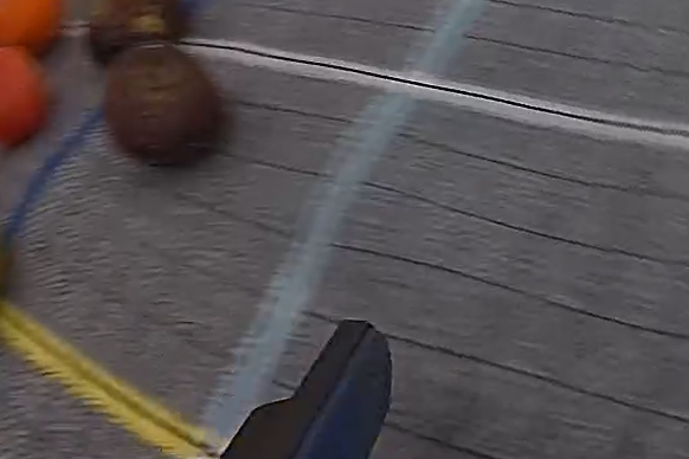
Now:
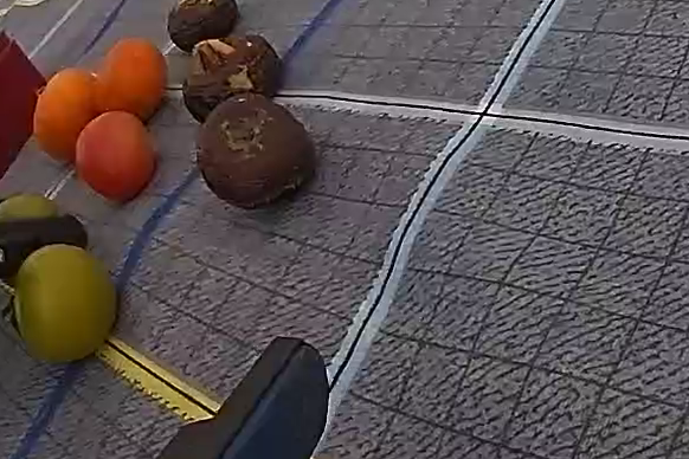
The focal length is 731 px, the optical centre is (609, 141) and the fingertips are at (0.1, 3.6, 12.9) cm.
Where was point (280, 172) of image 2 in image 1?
[189, 128]
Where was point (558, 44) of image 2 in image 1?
[492, 15]
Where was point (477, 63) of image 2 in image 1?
[404, 27]
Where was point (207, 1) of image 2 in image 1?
out of view
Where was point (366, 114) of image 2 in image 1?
[282, 71]
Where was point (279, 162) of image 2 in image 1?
[189, 117]
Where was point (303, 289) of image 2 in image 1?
[213, 259]
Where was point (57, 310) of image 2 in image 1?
out of view
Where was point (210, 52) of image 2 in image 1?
out of view
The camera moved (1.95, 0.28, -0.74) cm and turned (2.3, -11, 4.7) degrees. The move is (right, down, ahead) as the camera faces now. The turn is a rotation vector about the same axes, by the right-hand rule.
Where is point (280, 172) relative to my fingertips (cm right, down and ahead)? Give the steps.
Match in image 1: (189, 128)
Lens distortion: too large to triangulate
Estimated depth: about 19.7 cm
Right of the camera: about -9.6 cm
Down from the camera: about 0.9 cm
From the fingertips = (right, down, depth) - fingertips = (-9.6, 0.9, 19.7) - (0.1, 3.6, 12.9) = (-9.7, -2.7, 6.8) cm
Is that point where the fingertips would close? no
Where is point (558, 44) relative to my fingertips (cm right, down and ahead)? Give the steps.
Match in image 1: (492, 15)
Lens distortion: small
Without the rotation = (492, 15) rotated by (-2.3, 11, -4.7) degrees = (625, 51)
Shift in x = 625 - 558 = 67 px
Pixels from centre = 625 - 609 = 16 px
Depth = (focal length * move right - pixels from centre * move ahead) / shift = (731 * 1.95 - 16 * (-0.74)) / 67 = (1425.45 - (-11.84)) / 67 = 1437.29 / 67 = 21.5 cm
Right of the camera = (x - centre x) * depth / focal length = (558 - 609) * 21.5 / 731 = -1.5 cm
Down from the camera = (y - centre y) * depth / focal length = (44 - 141) * 21.5 / 731 = -2.9 cm
From the fingertips = (right, down, depth) - fingertips = (-1.5, -2.9, 21.5) - (0.1, 3.6, 12.9) = (-1.6, -6.5, 8.6) cm
Is that point where the fingertips would close? no
